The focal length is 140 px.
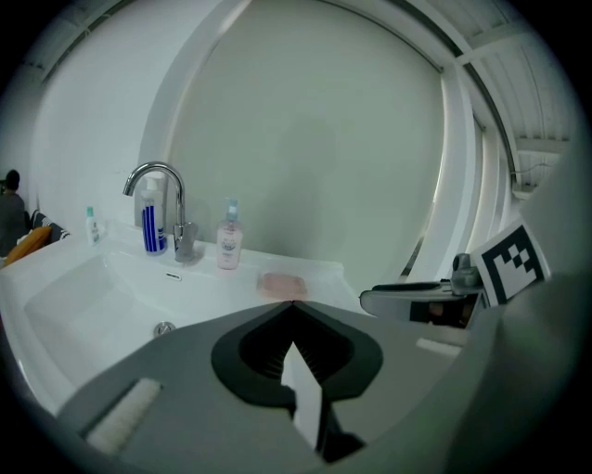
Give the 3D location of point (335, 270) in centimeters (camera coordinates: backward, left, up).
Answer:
(-46.5, -13.5, -11.5)

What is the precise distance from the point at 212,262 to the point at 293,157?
1.608ft

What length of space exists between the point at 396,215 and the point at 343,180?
41.1cm

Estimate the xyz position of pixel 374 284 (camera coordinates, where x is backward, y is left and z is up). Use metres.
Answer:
(-0.860, -0.535, -0.324)

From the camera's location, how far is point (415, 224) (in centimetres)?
77.4

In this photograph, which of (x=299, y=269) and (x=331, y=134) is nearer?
(x=299, y=269)

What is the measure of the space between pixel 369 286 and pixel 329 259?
16.27 inches

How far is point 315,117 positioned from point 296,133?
0.115 meters

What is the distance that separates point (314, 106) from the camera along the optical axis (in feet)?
1.527

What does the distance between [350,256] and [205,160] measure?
0.825 metres

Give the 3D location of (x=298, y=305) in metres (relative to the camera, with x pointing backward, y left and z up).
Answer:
(-0.096, -0.002, -0.050)

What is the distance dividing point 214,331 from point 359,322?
82 millimetres

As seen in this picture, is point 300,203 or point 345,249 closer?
point 300,203

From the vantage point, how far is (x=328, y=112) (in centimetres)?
48.4

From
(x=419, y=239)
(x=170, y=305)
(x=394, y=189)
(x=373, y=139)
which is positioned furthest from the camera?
(x=419, y=239)

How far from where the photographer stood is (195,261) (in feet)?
1.135

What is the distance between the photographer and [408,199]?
0.697 meters

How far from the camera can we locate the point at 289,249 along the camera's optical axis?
0.647 metres

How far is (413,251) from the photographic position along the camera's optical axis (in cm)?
87.6

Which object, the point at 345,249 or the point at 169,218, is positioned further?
the point at 345,249

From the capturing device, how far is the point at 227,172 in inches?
19.47

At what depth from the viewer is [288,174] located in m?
0.542

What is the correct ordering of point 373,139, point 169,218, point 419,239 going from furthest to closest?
1. point 419,239
2. point 373,139
3. point 169,218
